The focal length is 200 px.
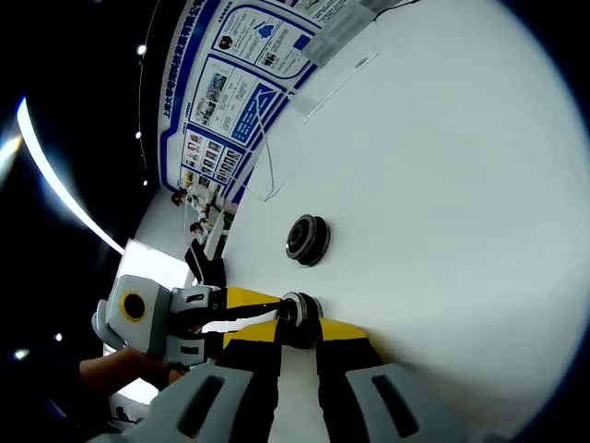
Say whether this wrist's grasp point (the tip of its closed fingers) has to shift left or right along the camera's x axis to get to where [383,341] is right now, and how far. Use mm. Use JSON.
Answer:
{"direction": "right", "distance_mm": 39}

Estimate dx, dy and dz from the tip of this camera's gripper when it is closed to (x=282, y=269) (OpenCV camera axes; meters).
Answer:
(-0.022, -0.017, 0.086)

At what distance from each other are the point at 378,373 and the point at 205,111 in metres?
2.887

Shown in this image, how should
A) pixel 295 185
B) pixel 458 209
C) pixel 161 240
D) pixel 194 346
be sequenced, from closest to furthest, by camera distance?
pixel 458 209, pixel 194 346, pixel 295 185, pixel 161 240

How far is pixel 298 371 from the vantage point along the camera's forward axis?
0.118 metres

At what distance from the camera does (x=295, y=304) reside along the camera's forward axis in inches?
5.10

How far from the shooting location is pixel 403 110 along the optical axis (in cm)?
13.2

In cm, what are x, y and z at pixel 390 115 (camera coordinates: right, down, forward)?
(8.6, -10.6, 14.6)

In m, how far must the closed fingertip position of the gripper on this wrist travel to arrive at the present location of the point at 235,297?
0.057

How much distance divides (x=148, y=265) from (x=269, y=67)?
14.005ft

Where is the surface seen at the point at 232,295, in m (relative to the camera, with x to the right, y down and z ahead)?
(-0.053, 0.054, 0.145)

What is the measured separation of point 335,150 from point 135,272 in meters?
4.711

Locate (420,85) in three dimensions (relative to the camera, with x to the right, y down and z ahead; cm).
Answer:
(11.4, -13.3, 11.7)

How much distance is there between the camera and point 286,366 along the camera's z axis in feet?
0.433

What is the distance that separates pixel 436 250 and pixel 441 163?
2.08 inches

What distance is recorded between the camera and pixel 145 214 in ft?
11.419

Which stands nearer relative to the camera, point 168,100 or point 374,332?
point 374,332

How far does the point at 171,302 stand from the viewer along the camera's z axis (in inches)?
6.25

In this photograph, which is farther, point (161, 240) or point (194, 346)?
point (161, 240)

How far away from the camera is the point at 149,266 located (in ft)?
10.825

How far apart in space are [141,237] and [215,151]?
2.693 m

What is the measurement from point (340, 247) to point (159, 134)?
3.639m

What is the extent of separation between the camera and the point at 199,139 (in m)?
2.511

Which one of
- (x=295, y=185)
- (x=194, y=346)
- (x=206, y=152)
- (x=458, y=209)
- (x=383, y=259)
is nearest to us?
(x=458, y=209)

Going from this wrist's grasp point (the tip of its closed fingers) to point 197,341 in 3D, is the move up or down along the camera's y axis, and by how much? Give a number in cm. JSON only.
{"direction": "down", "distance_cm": 3.1}

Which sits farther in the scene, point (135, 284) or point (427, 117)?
point (135, 284)

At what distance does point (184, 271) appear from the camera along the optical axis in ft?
12.206
